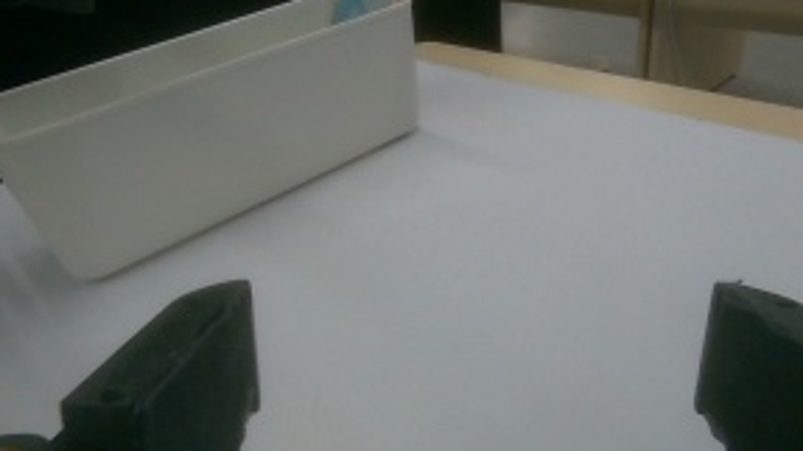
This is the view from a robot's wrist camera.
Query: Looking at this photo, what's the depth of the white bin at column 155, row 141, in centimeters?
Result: approx. 33.5 cm
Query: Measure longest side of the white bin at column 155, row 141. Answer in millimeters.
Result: approx. 253 mm
